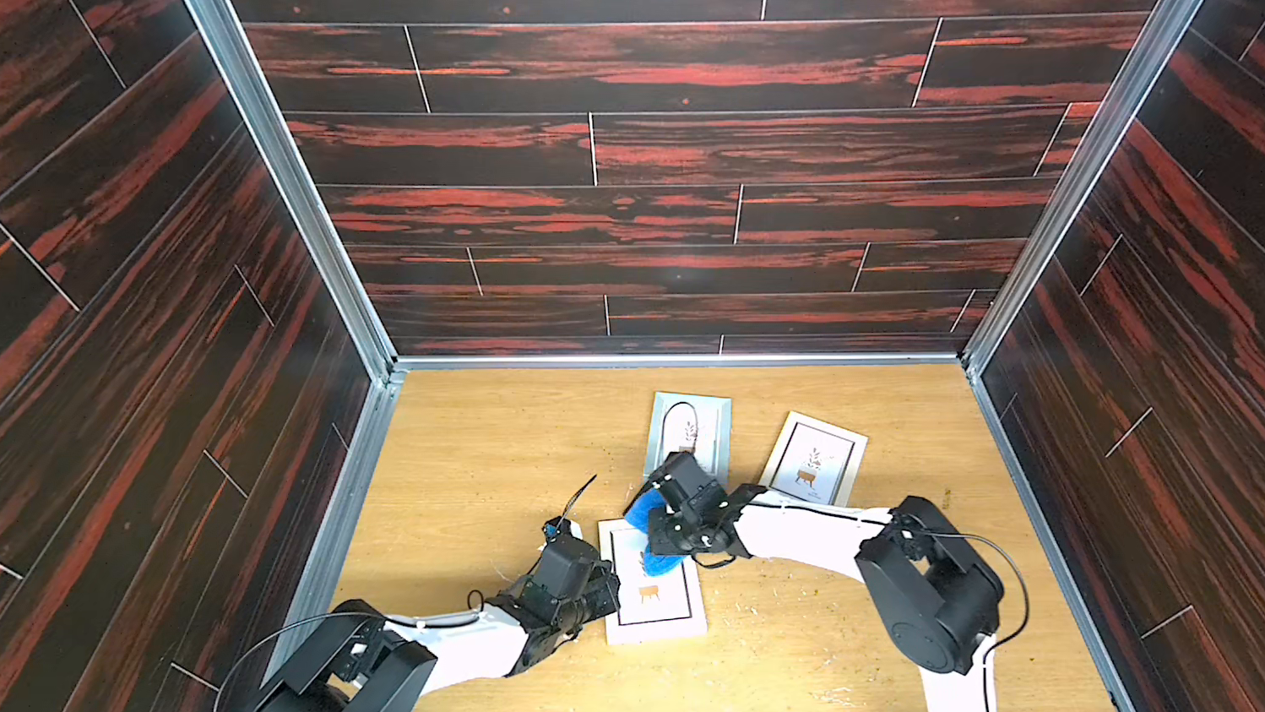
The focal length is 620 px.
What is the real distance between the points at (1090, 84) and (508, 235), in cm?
87.5
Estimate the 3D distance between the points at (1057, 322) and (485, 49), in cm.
96.4
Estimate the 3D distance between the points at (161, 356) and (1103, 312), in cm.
124.0
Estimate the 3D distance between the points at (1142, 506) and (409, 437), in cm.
114.4
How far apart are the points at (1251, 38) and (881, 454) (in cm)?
68.1
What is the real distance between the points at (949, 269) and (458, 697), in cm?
104.7
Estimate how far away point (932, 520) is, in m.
0.548
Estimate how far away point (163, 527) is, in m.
0.711
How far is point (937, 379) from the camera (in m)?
1.207
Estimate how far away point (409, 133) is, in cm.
89.8
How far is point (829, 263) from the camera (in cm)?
107.8
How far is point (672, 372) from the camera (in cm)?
121.8
